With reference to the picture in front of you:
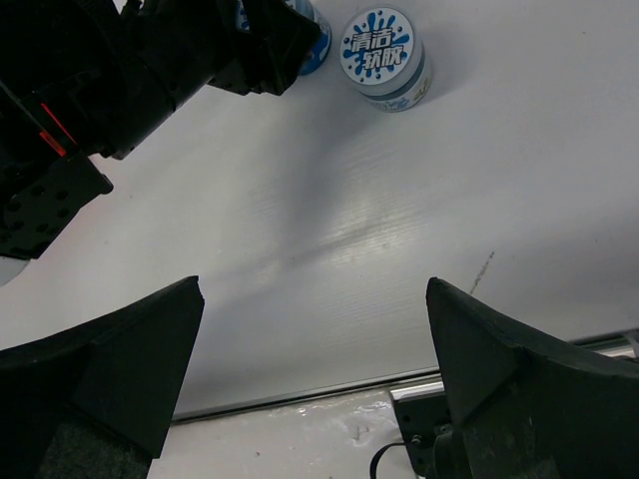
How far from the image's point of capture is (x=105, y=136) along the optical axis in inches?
8.95

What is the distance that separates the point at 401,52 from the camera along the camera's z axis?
28.8 centimetres

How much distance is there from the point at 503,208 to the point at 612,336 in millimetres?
129

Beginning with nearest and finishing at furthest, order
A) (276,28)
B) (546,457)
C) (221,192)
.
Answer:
(546,457), (276,28), (221,192)

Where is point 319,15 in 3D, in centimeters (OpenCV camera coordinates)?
(-0.8, -21.1, 37.1)

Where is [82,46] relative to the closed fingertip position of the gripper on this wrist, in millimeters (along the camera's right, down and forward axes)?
(-114, -112, 40)

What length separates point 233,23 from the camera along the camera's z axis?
260 millimetres

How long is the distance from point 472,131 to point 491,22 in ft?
0.298

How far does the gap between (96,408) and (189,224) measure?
0.399m

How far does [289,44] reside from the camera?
303mm

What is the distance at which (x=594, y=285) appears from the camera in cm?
30.5

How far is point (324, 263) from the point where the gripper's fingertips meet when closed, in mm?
246

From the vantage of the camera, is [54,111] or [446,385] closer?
[446,385]

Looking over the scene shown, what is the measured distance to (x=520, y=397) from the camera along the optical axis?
7.6 cm

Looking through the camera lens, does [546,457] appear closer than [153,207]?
Yes

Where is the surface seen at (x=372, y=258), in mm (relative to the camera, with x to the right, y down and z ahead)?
(43, 21, 375)

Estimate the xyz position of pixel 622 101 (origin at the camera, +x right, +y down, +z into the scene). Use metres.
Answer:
(0.222, -0.102, 0.293)

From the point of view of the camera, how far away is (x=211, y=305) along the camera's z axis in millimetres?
453

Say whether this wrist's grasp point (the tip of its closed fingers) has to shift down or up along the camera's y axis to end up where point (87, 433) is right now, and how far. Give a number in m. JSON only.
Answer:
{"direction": "down", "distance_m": 0.021}

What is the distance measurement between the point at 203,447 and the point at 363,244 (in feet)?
1.034

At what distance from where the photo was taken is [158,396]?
0.366 feet

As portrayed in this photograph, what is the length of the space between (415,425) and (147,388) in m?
0.313

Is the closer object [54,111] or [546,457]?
[546,457]

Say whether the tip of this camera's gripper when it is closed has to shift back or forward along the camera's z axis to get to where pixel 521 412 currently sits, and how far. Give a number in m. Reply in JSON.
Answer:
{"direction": "back", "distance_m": 0.073}

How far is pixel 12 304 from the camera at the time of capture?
1.993 ft

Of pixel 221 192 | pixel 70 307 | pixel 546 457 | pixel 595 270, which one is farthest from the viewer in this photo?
pixel 70 307

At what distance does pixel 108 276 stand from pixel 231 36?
39.4 centimetres
